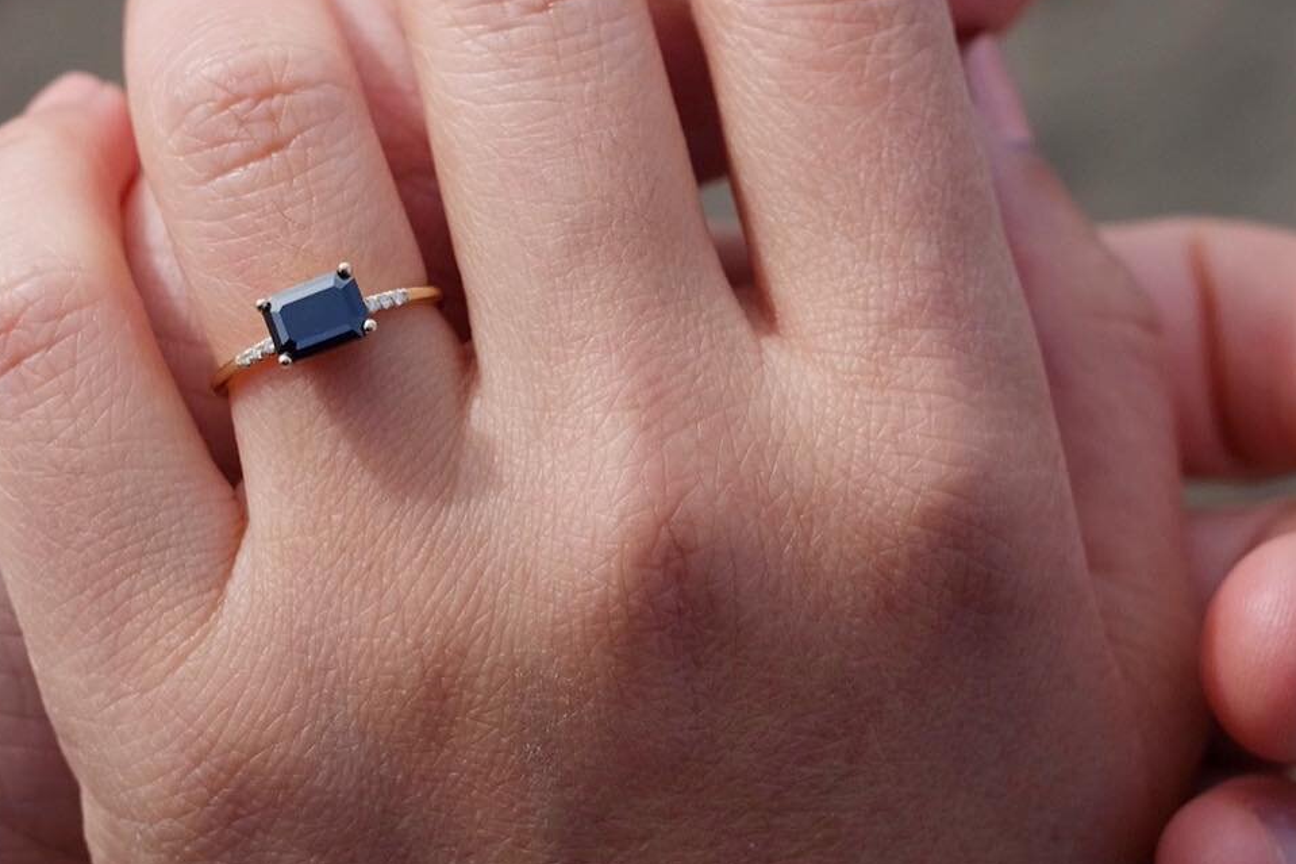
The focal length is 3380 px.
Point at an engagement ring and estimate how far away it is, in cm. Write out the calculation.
Location: (316, 321)
Opposite edges: (212, 379), (434, 290)
Size in pixels = sqrt((434 - 212)**2 + (379 - 290)**2) = 239 px
Real size ~ 1.9 cm
Distance = focal length * real size / size in pixels = 3380 * 1.9 / 239 = 26.9 cm
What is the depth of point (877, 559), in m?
0.28
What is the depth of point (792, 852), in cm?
27.7
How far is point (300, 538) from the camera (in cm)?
27.1
